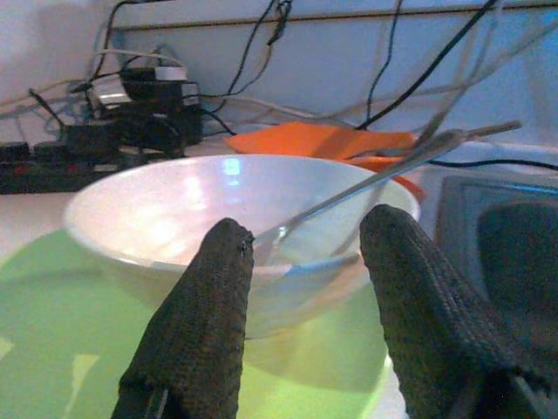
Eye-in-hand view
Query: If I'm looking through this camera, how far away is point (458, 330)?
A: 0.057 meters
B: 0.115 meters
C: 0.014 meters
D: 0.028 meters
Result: A
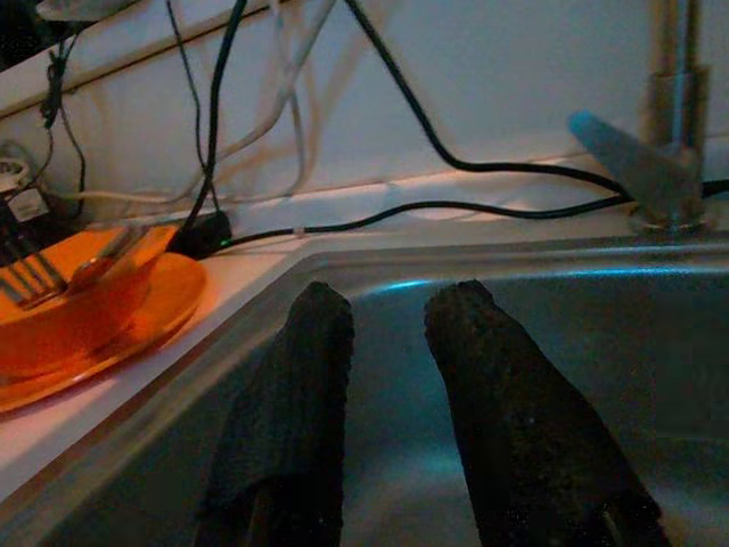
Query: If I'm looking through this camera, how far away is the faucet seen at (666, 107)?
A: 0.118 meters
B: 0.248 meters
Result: B
